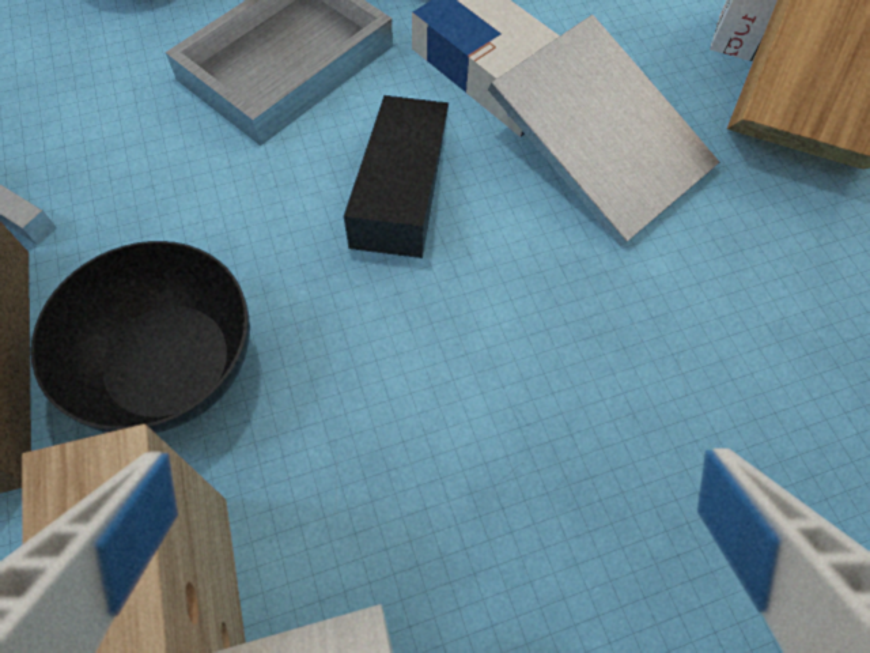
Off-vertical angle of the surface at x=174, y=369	90 deg
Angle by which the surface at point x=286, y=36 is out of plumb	90 deg
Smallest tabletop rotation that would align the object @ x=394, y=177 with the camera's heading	5 deg
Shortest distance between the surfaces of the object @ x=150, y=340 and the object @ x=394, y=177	67 millimetres
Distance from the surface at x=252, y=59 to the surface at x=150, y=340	210 millimetres
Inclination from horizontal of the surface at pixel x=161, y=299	44 deg
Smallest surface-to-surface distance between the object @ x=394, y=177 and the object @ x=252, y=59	27 millimetres
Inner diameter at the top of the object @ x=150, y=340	99 millimetres
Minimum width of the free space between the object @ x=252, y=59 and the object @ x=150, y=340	103 millimetres
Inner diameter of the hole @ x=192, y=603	15 millimetres
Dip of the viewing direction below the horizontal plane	63 deg
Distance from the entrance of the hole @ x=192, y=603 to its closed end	3 millimetres
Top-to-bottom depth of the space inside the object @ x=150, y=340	36 millimetres
